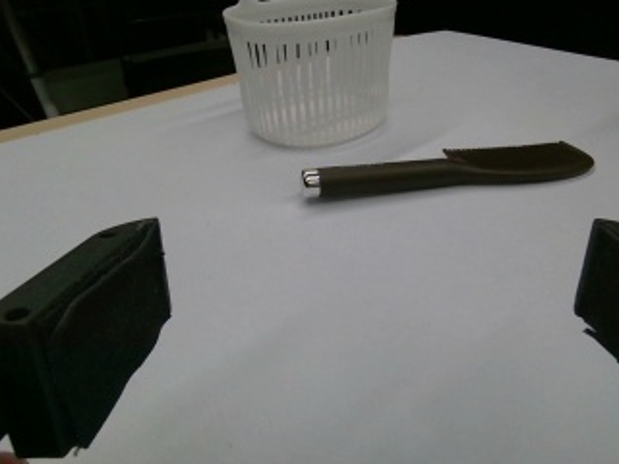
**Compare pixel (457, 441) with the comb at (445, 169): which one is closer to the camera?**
Pixel (457, 441).

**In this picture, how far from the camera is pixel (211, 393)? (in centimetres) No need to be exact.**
About 16 centimetres.

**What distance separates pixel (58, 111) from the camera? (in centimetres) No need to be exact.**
About 154 centimetres.

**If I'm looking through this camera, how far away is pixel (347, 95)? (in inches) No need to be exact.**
About 12 inches.

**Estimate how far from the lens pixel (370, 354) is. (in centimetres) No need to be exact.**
About 17 centimetres.

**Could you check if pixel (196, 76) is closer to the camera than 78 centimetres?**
No.

